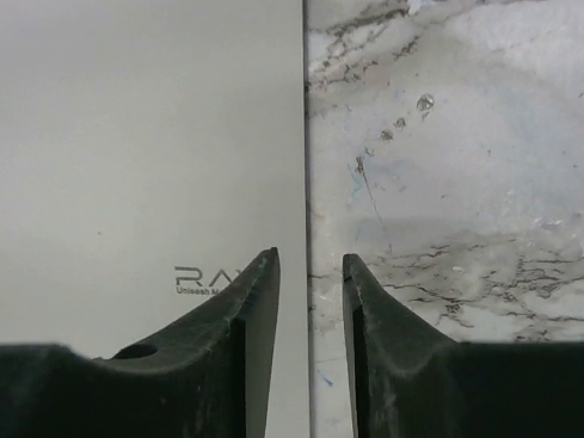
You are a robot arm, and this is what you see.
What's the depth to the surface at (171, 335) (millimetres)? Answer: I'd estimate 86 millimetres.
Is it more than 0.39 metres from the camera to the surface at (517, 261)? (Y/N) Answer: N
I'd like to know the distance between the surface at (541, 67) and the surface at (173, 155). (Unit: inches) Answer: Somewhere around 6.1 inches.
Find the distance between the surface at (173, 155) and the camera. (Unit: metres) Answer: Around 0.211 metres.
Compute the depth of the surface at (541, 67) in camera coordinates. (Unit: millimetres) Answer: The surface at (541, 67) sits about 162 millimetres away.
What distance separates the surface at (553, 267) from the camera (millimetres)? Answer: Approximately 179 millimetres.
